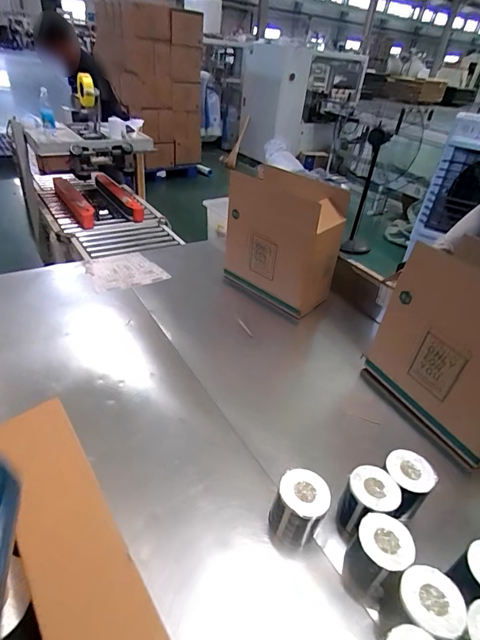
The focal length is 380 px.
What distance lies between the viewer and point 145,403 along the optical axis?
1054 mm

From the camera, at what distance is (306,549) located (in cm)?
72.5

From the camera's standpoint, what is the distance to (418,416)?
1.003 meters

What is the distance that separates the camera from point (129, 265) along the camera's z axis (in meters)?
1.545

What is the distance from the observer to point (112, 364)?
118.0cm

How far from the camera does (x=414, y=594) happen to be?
58.2cm

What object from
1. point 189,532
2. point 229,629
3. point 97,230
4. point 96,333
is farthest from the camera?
point 97,230

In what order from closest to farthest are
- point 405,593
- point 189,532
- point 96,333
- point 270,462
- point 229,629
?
point 405,593, point 229,629, point 189,532, point 270,462, point 96,333

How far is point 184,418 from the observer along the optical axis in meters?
1.006

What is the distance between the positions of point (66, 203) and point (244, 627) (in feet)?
8.276

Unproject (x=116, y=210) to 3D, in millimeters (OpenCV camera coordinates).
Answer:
(-775, -686, 2401)

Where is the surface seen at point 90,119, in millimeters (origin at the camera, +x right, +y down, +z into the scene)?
(-906, -1212, 2304)

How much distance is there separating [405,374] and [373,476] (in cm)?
36.3

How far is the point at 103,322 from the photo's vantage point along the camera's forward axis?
1289mm

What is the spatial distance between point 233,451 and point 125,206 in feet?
6.254

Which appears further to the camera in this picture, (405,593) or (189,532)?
(189,532)

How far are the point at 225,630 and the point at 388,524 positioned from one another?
331mm

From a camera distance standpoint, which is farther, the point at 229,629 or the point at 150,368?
the point at 150,368

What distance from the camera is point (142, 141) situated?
7.296ft

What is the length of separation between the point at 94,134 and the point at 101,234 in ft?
1.886

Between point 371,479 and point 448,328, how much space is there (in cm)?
40.1

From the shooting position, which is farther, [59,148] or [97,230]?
[97,230]

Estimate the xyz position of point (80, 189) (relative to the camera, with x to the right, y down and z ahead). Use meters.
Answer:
(-0.996, -0.816, 2.386)
